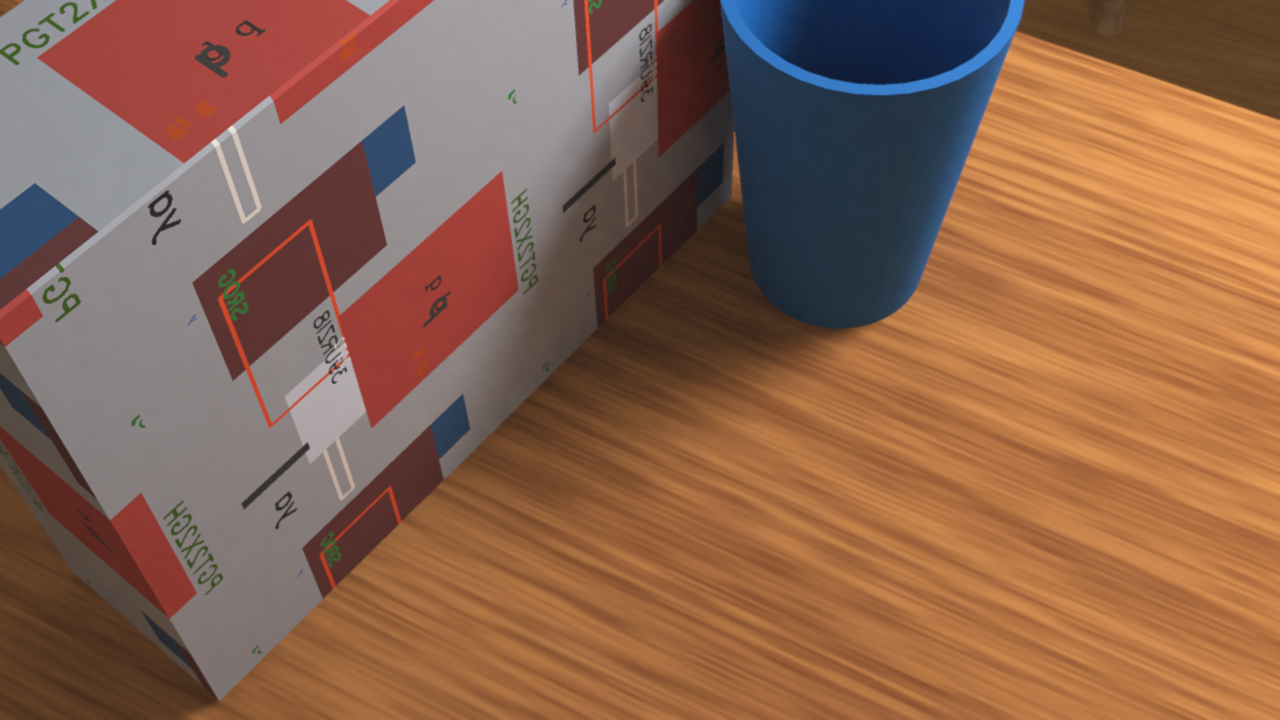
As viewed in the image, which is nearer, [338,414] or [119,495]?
[119,495]

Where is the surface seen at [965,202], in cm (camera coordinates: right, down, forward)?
(9.4, -4.5, 47.7)

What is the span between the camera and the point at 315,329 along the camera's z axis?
1.122 feet

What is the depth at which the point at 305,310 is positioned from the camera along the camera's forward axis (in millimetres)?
335

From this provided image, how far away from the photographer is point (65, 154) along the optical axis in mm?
284

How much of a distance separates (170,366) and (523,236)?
106mm

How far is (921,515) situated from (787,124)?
0.356 ft

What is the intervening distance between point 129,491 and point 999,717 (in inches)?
8.07

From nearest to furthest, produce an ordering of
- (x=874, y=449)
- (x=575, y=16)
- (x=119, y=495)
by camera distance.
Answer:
(x=119, y=495) → (x=575, y=16) → (x=874, y=449)

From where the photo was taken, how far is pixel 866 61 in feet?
1.438

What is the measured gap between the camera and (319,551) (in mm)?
396

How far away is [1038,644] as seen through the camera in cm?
40.1

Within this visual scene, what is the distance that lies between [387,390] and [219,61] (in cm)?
10.5

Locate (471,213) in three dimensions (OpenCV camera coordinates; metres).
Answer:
(-0.037, -0.032, 0.367)

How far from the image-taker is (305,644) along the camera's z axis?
1.329 feet

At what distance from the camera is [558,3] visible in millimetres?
349

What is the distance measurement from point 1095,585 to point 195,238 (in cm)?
23.6

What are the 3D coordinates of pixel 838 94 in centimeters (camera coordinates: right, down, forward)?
(4.3, -5.8, 36.3)

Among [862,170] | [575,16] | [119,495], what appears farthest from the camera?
[862,170]

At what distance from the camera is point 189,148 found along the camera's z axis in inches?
11.21

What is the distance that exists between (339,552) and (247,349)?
3.63 inches

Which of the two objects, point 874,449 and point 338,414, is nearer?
point 338,414
